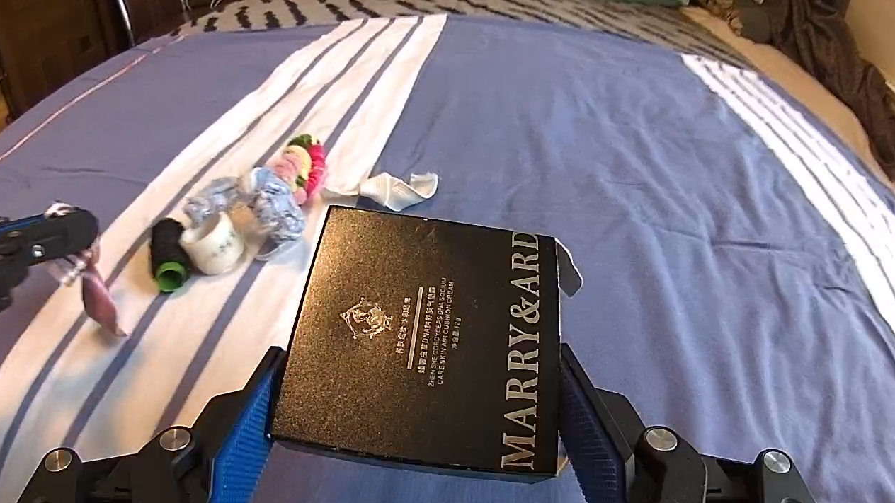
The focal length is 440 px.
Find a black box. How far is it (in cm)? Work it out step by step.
Position in the image: (424, 346)
Edge pixels: (295, 325), (558, 363)
Span in pixels = sqrt((558 - 295)^2 + (363 - 325)^2) = 266 px
Actual span: about 7.0 cm
Depth = focal length * actual span / span in pixels = 440 * 7.0 / 266 = 11.6 cm
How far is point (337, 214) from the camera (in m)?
0.13
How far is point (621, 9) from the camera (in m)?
1.01
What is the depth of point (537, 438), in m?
0.10
